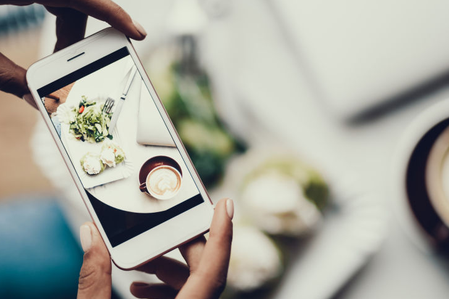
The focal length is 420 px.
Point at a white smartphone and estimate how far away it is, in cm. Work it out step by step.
Location: (115, 152)
Endpoints: (69, 47), (169, 250)
Span in pixels = √((169 − 69)² + (250 − 47)²) = 226 px
True span ≈ 13.6 cm
Distance = focal length × true span ÷ span in pixels = 420 × 13.6 ÷ 226 = 25.3 cm
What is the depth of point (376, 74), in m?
0.307
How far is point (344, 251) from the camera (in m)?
0.306
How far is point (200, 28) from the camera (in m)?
0.322
